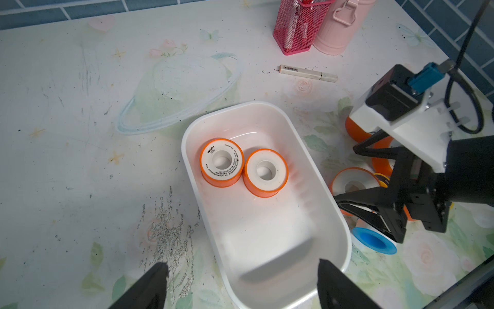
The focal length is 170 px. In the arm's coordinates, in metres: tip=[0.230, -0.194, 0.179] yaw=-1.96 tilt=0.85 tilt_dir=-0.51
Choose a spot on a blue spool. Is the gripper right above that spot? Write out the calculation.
Blue spool: at (369, 237)
Spot straight below the gripper: (226, 246)
Offset right in the picture ≈ 0.211 m
Offset up in the picture ≈ 0.010 m
Picture right, in the arm's axes = (cos(yaw), sin(yaw)) = (cos(-1.96), sin(-1.96)) = (-0.379, -0.925)
Picture up, in the arm's axes = (-sin(yaw), cos(yaw)) = (0.925, -0.379)
Move = offset right · picture right + offset up · picture up = 0.211 · (-0.379, -0.925) + 0.010 · (0.925, -0.379) = (-0.071, -0.199) m
Goal = tip + move = (0.230, -0.194) + (-0.071, -0.199) = (0.159, -0.393) m
Distance to move = √((-0.071)² + (-0.199)²) = 0.211 m
Lined up (within 0.02 m)? 0.211 ≥ 0.02, so no
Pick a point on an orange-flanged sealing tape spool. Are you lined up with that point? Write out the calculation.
Orange-flanged sealing tape spool: at (266, 166)
Spot straight below the gripper: (226, 246)
Offset right in the picture ≈ 0.062 m
Offset up in the picture ≈ 0.112 m
Picture right, in the arm's axes = (cos(yaw), sin(yaw)) = (cos(-1.96), sin(-1.96)) = (-0.379, -0.925)
Picture up, in the arm's axes = (-sin(yaw), cos(yaw)) = (0.925, -0.379)
Move = offset right · picture right + offset up · picture up = 0.062 · (-0.379, -0.925) + 0.112 · (0.925, -0.379) = (0.080, -0.100) m
Goal = tip + move = (0.230, -0.194) + (0.080, -0.100) = (0.310, -0.294) m
Distance to move = √(0.080² + (-0.100)²) = 0.128 m
Lined up (within 0.02 m)? 0.128 ≥ 0.02, so no
